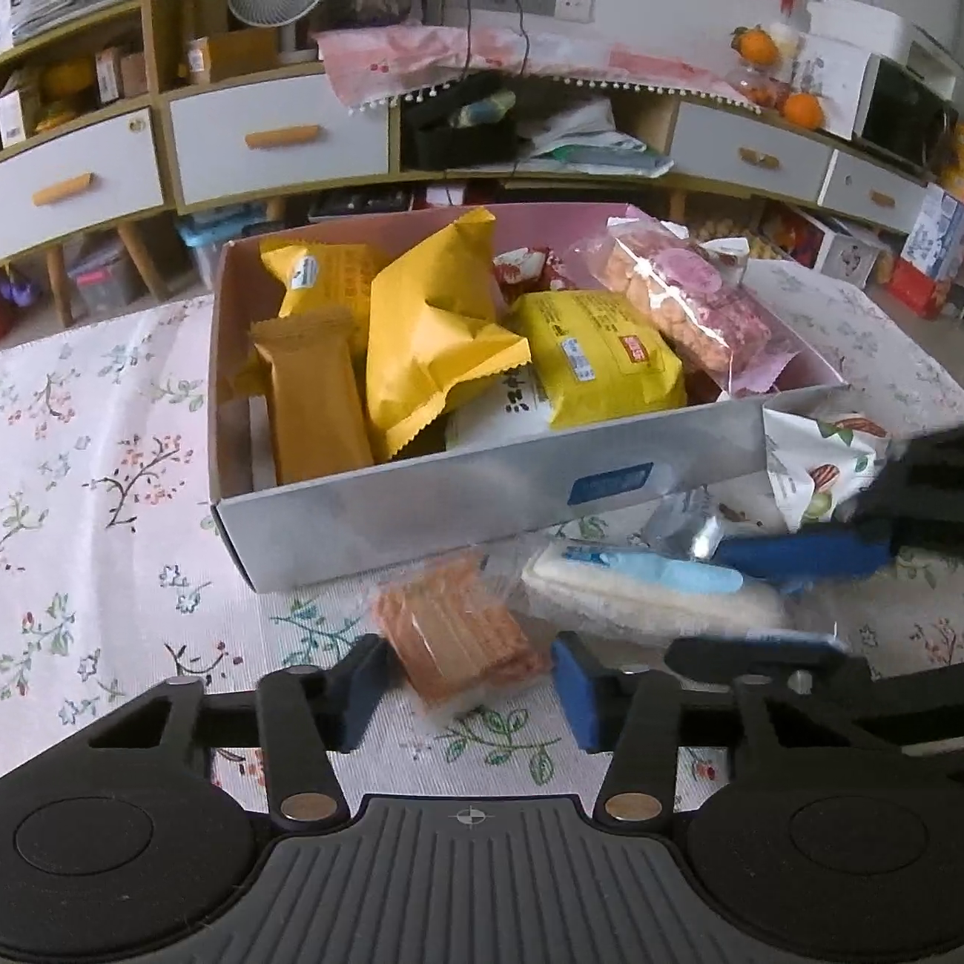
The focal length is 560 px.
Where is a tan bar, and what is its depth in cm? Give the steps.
Position in the image: (317, 400)
Endpoints: (269, 401), (357, 385)
Size in the image = sqrt((357 - 269)^2 + (401 - 385)^2) = 89 px
Real size: about 3.3 cm
Depth = focal length * real size / size in the image = 560 * 3.3 / 89 = 20.8 cm
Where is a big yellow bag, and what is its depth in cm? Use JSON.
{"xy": [435, 341], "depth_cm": 17.7}
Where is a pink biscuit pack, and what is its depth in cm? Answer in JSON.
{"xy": [695, 304], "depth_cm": 18.4}
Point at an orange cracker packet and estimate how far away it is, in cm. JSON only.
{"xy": [465, 646], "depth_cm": 14.2}
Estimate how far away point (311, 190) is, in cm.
80.6
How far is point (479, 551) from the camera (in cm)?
18.6
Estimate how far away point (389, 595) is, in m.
0.151
